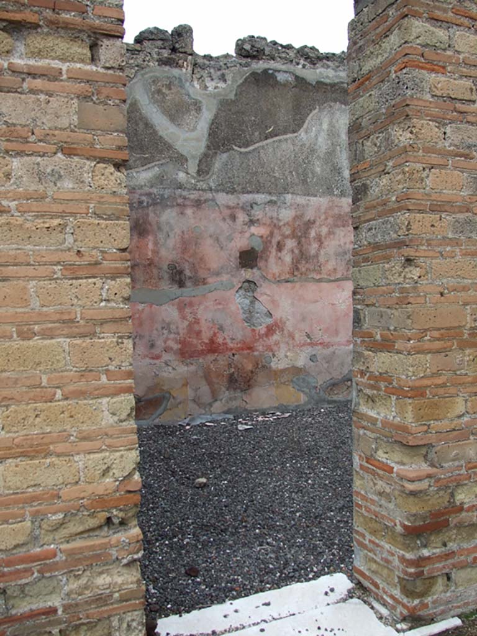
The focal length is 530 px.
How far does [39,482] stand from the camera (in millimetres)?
2342

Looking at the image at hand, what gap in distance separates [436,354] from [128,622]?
2025 mm

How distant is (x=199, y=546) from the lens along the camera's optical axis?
13.1 ft

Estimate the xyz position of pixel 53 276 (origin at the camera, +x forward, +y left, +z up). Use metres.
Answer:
(2.33, 0.81, 0.18)

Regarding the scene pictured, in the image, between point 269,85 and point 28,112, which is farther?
point 269,85

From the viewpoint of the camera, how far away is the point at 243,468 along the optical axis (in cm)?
538

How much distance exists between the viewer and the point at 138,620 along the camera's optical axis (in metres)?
2.52

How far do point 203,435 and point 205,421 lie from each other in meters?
0.56

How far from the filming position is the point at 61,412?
2359 millimetres

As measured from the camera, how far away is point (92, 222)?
2383mm

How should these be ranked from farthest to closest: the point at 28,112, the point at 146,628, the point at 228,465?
the point at 228,465, the point at 146,628, the point at 28,112

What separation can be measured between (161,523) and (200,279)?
3405 millimetres

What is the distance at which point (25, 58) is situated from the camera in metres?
2.32

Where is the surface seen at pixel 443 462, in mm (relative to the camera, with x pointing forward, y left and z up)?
(2883, -1105, -779)

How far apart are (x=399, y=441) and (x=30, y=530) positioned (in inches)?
73.7

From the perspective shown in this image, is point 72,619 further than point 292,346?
No

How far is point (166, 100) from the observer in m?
6.90

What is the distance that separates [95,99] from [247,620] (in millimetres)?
2816

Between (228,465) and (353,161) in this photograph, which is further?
(228,465)

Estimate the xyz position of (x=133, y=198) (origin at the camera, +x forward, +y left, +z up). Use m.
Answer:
(6.80, 1.34, 1.52)

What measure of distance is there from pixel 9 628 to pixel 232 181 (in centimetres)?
583

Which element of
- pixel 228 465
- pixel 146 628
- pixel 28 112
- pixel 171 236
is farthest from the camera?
pixel 171 236

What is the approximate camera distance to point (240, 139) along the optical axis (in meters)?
7.17
